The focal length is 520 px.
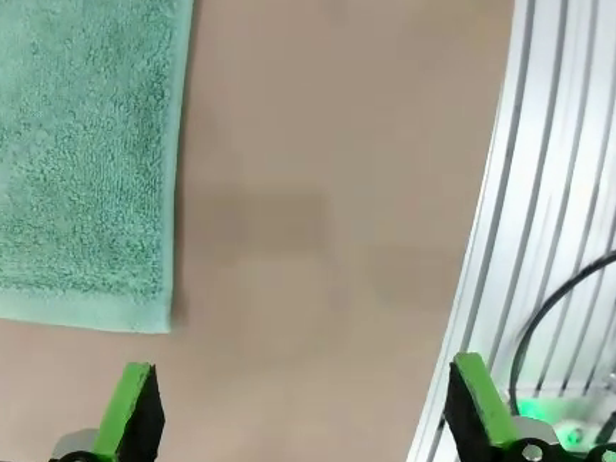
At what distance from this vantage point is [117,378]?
0.254m

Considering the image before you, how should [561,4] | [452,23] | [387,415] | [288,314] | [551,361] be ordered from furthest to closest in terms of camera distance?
[551,361], [561,4], [387,415], [288,314], [452,23]

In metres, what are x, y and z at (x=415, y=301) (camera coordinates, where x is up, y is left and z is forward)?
(-0.035, -0.053, 0.251)

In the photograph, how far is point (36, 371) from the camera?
9.86 inches

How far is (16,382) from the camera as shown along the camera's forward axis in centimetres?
25.2

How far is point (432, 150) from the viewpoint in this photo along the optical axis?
230 mm

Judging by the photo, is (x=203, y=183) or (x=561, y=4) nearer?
(x=203, y=183)

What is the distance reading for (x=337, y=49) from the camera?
21.6cm

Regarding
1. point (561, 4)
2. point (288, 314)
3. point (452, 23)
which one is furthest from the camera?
point (561, 4)

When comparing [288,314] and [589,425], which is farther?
[589,425]

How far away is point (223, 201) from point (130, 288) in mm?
63

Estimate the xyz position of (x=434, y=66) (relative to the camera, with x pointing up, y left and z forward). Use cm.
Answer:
(7.4, -5.7, 22.0)

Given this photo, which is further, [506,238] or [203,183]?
[506,238]

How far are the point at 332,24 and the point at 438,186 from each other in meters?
0.088

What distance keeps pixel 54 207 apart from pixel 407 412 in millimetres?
212

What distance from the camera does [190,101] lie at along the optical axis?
21.8cm

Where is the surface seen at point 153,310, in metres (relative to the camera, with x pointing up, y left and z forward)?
(-0.039, 0.076, 0.243)

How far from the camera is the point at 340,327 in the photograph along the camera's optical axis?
25.2 centimetres

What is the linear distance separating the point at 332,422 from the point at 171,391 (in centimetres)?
8.8

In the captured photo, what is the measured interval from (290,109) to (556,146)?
25.7cm

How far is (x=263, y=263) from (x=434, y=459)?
32.6 cm

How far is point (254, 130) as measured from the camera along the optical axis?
8.79 inches

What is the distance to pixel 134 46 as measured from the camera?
20.8 centimetres
